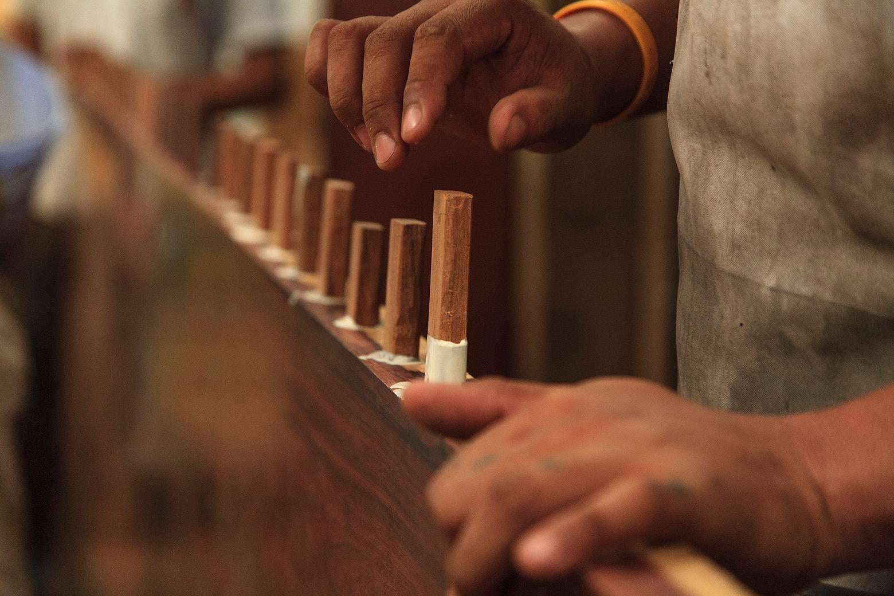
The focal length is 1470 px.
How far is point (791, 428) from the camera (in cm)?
45.1
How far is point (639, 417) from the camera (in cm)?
43.7
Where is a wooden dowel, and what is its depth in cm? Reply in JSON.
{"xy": [449, 289], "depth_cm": 58.3}
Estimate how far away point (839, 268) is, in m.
0.550
